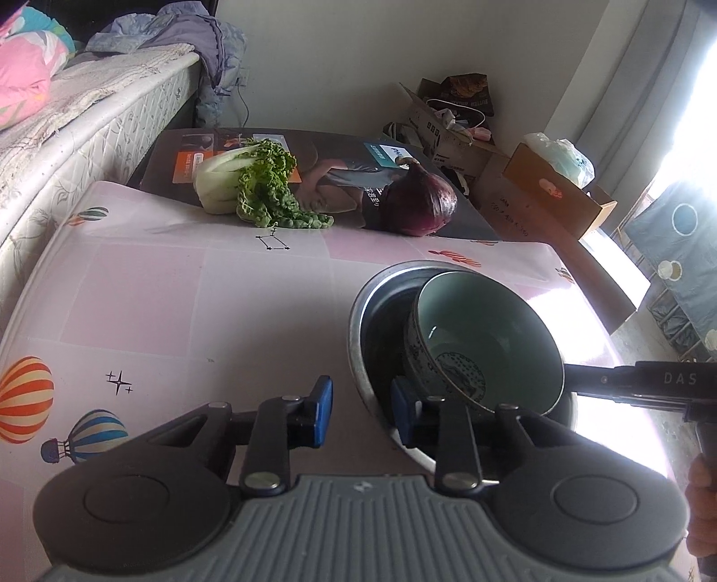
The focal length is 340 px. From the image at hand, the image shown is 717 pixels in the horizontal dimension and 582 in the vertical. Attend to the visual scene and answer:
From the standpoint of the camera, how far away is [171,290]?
21.4 cm

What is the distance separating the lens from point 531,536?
1.64 inches

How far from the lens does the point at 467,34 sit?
3.758ft

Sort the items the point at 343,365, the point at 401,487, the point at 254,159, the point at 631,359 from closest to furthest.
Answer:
the point at 401,487, the point at 343,365, the point at 254,159, the point at 631,359

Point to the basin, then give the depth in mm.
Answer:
(381, 314), 204 mm

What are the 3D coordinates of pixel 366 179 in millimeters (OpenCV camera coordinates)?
(8, -204, 509)

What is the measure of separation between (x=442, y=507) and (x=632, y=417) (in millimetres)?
367

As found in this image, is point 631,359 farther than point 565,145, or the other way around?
point 631,359

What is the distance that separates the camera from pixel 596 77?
0.844 m

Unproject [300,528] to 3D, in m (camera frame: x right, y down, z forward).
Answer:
(-0.010, 0.038, 0.048)

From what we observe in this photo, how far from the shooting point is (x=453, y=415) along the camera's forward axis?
3.54 inches

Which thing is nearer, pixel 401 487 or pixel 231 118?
pixel 401 487

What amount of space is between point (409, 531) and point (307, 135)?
65.1cm

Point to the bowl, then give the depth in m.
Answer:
[484,349], 0.221 m

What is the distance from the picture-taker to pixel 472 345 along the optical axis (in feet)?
0.735

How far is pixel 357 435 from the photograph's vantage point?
18.8cm

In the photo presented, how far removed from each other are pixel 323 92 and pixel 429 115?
504 mm

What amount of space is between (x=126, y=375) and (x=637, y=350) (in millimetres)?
1945

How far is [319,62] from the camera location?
1.208m
